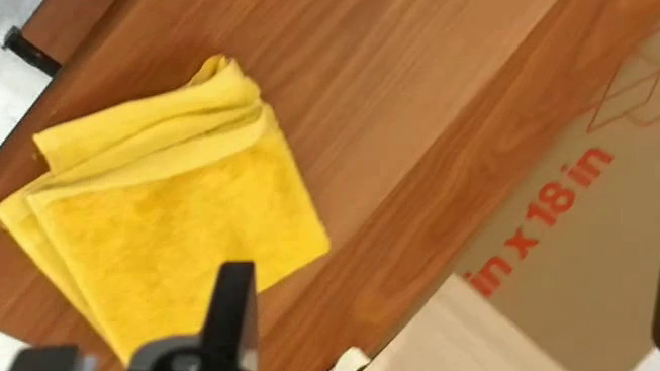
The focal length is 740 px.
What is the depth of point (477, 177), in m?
0.589
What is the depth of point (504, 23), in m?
0.541
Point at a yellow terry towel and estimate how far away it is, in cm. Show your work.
Position in the image: (167, 196)
Edge pixels: (39, 267), (290, 156)
Size in pixels = sqrt((290 - 39)**2 + (267 - 156)**2) = 274 px
Physical size ~ 17.5 cm
Distance from the camera = focal length * physical size / size in pixels = 740 * 17.5 / 274 = 47.3 cm
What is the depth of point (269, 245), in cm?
50.8
